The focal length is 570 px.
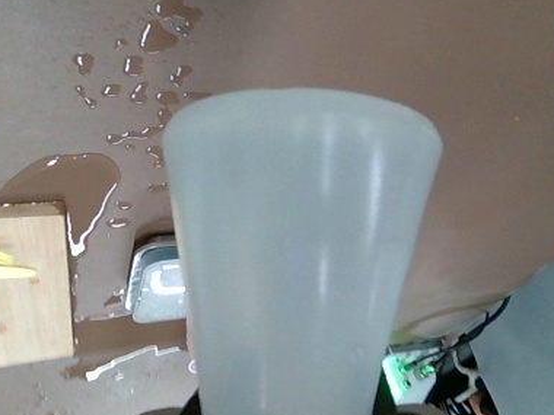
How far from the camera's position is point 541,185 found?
72.2cm

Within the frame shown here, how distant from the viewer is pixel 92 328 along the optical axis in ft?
2.482

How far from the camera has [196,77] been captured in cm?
42.3

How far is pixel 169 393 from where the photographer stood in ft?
3.589

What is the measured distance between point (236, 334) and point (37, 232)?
1.440 feet

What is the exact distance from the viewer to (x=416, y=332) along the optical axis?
118.2 cm

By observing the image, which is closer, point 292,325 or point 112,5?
point 292,325

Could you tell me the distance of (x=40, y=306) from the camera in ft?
2.077

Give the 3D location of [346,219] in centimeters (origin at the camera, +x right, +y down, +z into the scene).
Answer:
(1.5, 0.2, 11.9)

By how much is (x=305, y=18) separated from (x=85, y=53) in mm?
151

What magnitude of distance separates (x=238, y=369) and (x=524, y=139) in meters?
0.573

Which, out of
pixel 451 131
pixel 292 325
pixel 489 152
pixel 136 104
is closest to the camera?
pixel 292 325

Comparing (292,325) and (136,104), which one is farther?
(136,104)

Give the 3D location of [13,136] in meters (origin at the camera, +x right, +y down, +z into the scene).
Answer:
(-0.194, -0.054, 0.436)

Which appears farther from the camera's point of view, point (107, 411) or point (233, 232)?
point (107, 411)

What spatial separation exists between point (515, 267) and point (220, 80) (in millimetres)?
753

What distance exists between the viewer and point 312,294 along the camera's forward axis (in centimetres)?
11.9

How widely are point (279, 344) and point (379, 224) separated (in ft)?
0.108

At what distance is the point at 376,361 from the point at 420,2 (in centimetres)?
34.5

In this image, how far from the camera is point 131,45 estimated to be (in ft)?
1.264

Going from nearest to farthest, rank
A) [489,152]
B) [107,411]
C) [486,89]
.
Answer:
[486,89]
[489,152]
[107,411]

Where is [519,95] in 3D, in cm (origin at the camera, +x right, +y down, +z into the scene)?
(24.3, -11.2, 53.6)

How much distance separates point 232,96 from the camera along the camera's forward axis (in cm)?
12.7
